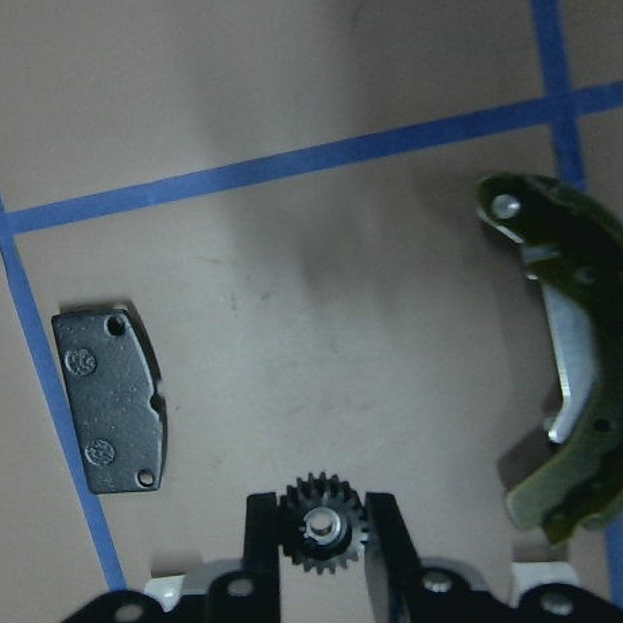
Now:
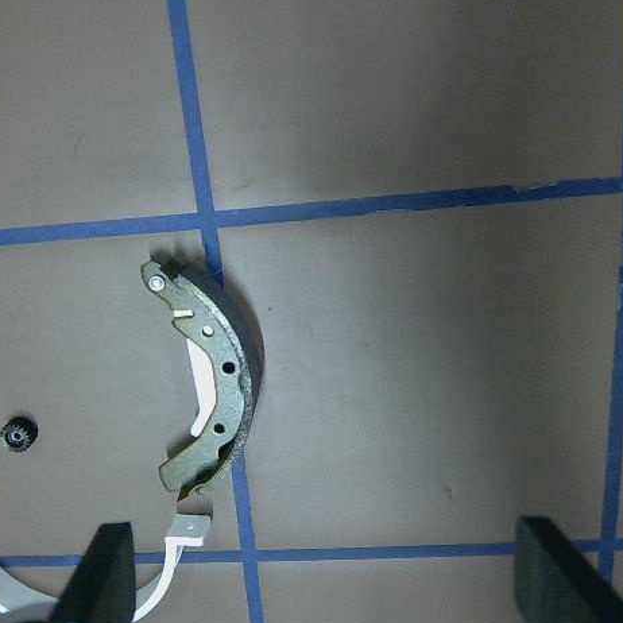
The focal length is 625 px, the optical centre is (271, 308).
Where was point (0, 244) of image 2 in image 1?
[243, 187]
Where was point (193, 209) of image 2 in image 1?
[538, 92]
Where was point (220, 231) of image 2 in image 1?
[581, 121]
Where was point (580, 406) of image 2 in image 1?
out of view
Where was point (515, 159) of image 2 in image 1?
out of view
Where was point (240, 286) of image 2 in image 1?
[614, 202]
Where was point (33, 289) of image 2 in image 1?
[291, 248]
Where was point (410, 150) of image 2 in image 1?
out of view
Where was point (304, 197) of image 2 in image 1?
out of view
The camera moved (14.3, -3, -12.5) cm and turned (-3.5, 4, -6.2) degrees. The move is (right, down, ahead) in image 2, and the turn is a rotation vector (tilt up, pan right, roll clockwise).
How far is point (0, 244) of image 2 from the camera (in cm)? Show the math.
In image 1: (243, 187)
Lens distortion: small
Without the rotation = (243, 187) rotated by (3.5, -4, 6.2) degrees = (214, 141)
Disparity in x = 214 − 0 = 214 px
Pixels from centre = 214 − 271 = -57 px
Depth = (focal length × move right − pixels from centre × move ahead) ÷ disparity = (625 × 14.3 − (-57) × (-12.5)) ÷ 214 = (8937.5 − 712.5) ÷ 214 = 8225 ÷ 214 = 38.4 cm
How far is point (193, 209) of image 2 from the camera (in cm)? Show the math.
In image 1: (538, 92)
Lens distortion: small
Without the rotation = (538, 92) rotated by (3.5, -4, 6.2) degrees = (516, 83)
Disparity in x = 516 − 193 = 323 px
Pixels from centre = 516 − 271 = 245 px
Depth = (focal length × move right − pixels from centre × move ahead) ÷ disparity = (625 × 14.3 − 245 × (-12.5)) ÷ 323 = (8937.5 − (-3062.5)) ÷ 323 = 12000 ÷ 323 = 37.2 cm
